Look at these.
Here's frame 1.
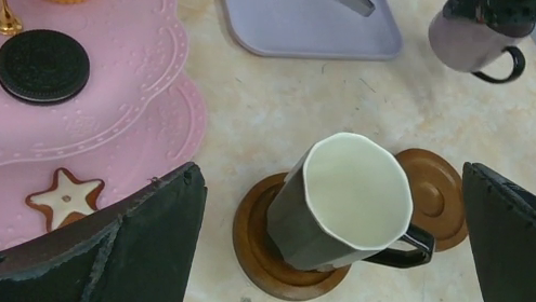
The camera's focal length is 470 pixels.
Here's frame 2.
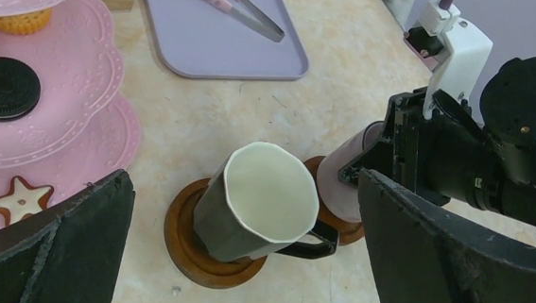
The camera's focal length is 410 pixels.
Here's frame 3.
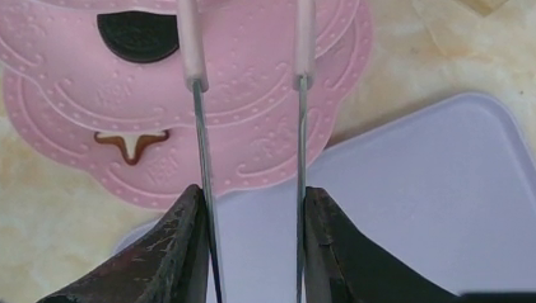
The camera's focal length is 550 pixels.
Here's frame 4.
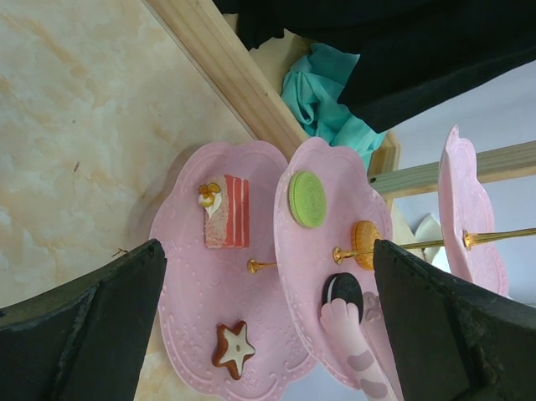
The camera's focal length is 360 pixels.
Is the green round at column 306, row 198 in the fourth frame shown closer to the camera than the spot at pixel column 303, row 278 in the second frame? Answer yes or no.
Yes.
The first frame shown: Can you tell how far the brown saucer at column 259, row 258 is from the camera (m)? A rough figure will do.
0.38 metres.
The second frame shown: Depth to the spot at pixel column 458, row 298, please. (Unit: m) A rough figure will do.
0.08 metres.
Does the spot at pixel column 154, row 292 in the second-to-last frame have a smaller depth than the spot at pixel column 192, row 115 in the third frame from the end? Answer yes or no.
Yes.
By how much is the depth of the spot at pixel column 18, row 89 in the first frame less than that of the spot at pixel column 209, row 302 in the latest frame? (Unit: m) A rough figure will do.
0.06 metres.
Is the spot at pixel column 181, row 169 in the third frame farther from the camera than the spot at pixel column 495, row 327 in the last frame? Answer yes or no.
Yes.
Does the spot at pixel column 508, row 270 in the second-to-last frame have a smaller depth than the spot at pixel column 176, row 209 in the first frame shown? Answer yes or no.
No.
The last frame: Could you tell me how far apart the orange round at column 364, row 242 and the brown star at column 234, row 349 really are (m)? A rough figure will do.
0.15 metres.
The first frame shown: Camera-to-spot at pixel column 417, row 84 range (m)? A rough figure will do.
0.55 metres.
